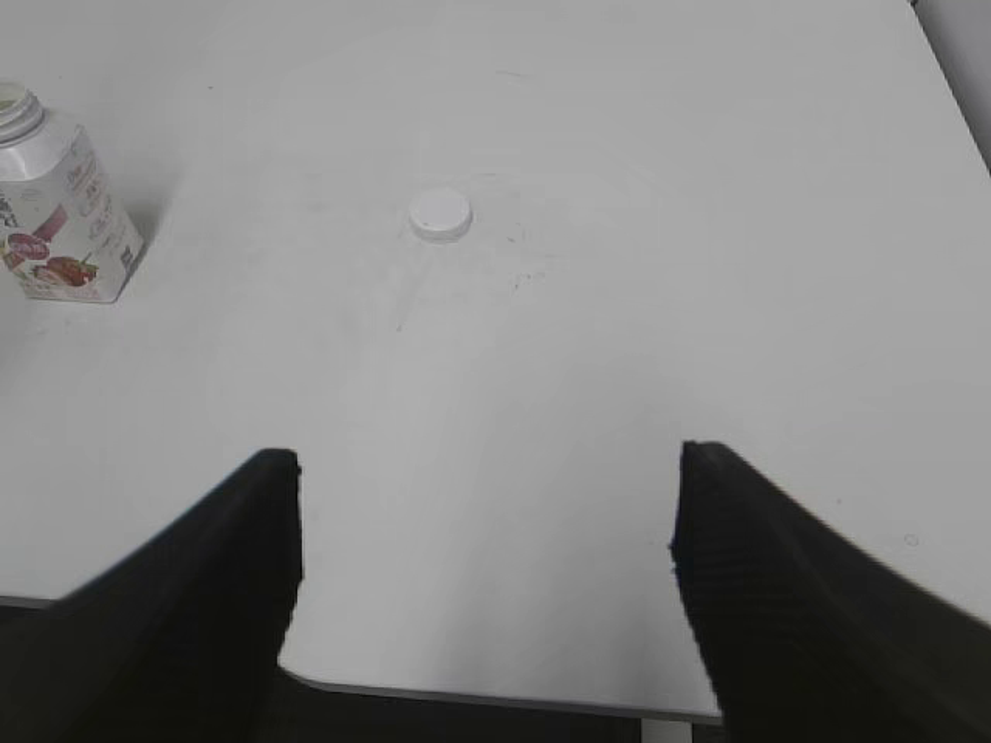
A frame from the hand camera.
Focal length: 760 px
Is the gripper lined up with the white cap at (442,209) to within 0.93 inches? Yes or no? no
How far do I shift left or right to line up with the bottle? Measure in inches. Number only. Count right as positive. -8.7
how far away is the bottle from the camera in this shot
Measure in inches. Number only. 16.3
